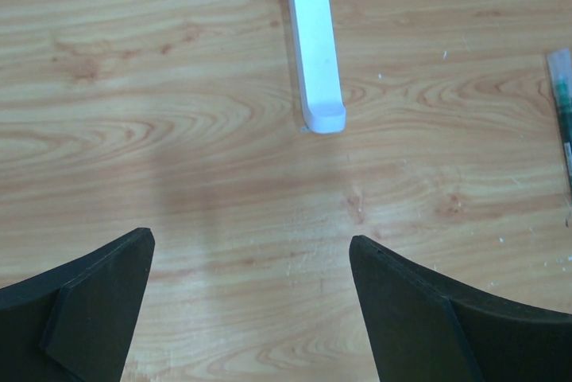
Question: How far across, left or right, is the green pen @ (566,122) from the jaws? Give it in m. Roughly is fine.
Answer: 0.28 to the right

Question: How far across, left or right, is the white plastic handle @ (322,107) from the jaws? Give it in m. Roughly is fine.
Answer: 0.06 to the right

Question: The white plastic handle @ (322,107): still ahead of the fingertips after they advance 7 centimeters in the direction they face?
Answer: yes

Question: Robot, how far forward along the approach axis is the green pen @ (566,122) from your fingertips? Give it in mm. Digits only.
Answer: 172

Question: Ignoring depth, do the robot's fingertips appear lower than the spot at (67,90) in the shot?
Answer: yes

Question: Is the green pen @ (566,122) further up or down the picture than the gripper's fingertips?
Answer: up

